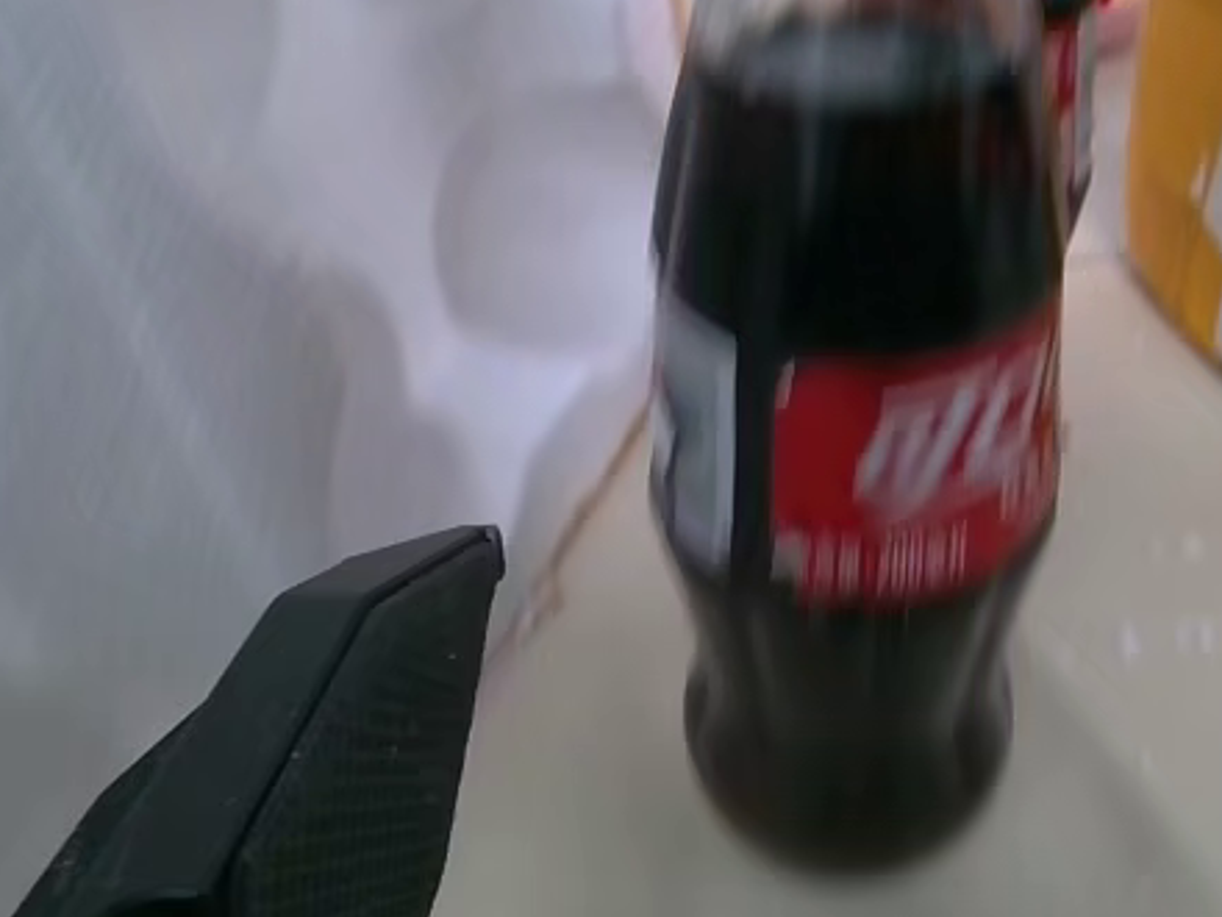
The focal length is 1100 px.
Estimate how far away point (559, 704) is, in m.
0.219
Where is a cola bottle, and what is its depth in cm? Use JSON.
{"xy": [859, 287], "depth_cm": 11.8}
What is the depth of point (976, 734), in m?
0.187
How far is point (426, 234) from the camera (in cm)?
20.2
